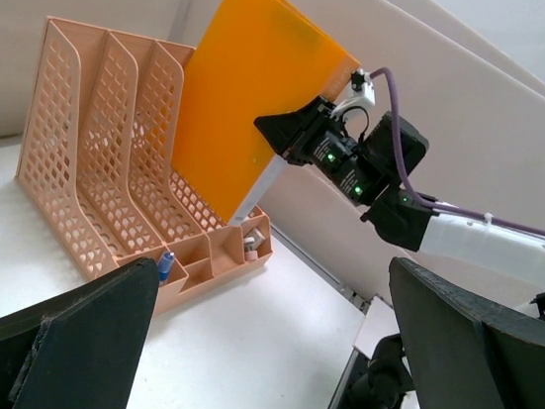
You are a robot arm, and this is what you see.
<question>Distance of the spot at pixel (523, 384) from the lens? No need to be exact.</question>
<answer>63 millimetres.</answer>
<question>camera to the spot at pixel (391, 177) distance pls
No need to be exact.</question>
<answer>476 millimetres.</answer>
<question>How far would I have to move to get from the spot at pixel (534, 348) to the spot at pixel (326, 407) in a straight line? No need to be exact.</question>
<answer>632 millimetres.</answer>
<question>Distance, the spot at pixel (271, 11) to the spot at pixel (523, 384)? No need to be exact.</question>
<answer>573 millimetres.</answer>
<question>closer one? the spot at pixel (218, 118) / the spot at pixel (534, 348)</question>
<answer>The spot at pixel (534, 348).</answer>
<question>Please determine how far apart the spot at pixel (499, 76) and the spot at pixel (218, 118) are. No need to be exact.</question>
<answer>485 millimetres.</answer>
